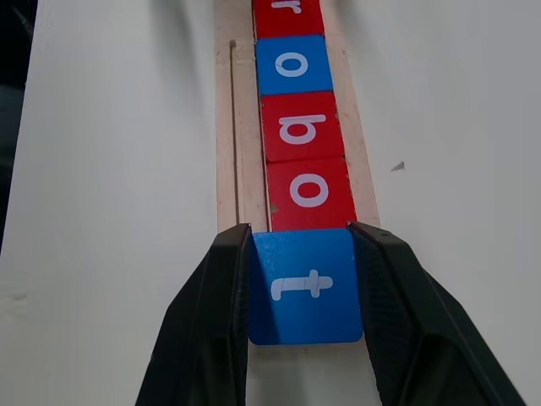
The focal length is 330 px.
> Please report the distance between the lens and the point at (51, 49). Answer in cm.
Approximately 17.9 cm
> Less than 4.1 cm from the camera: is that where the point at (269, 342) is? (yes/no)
No
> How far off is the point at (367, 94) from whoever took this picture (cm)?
Approximately 15.9 cm
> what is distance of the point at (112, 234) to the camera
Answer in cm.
Approximately 14.6 cm
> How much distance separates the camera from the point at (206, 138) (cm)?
Approximately 15.5 cm
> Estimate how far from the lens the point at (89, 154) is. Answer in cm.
Approximately 15.8 cm
